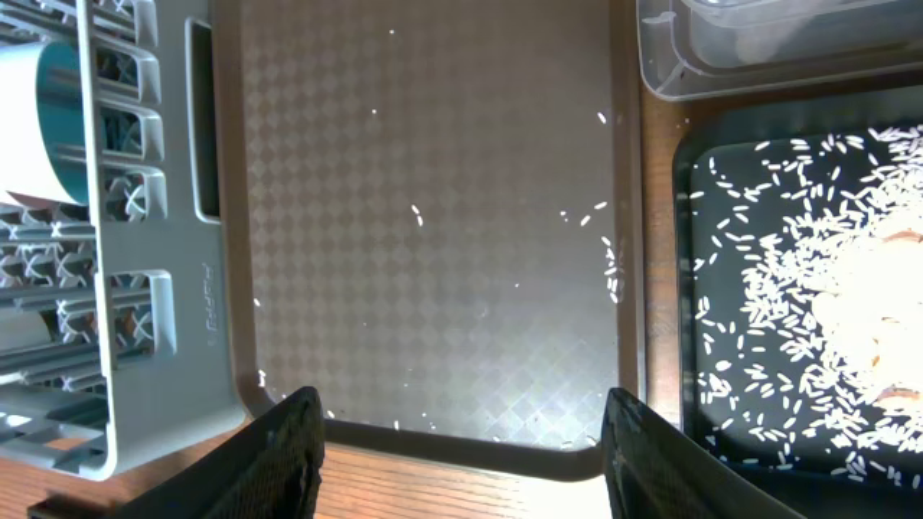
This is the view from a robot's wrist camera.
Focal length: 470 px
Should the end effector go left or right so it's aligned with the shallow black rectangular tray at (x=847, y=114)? Right
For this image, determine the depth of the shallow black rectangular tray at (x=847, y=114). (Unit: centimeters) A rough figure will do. 22 cm
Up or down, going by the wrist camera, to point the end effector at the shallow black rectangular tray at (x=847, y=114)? Up
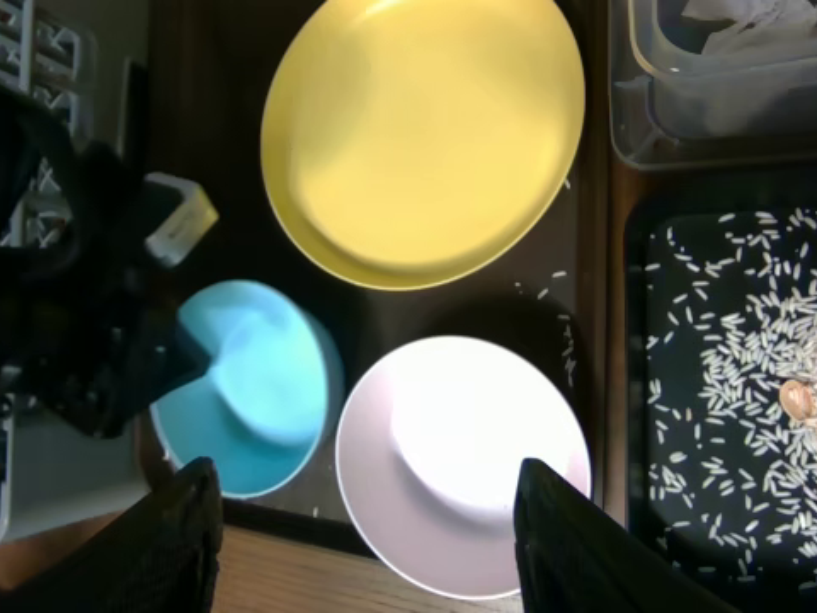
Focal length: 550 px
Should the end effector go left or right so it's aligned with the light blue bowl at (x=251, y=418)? Left
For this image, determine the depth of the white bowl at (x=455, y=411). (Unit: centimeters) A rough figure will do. 30 cm
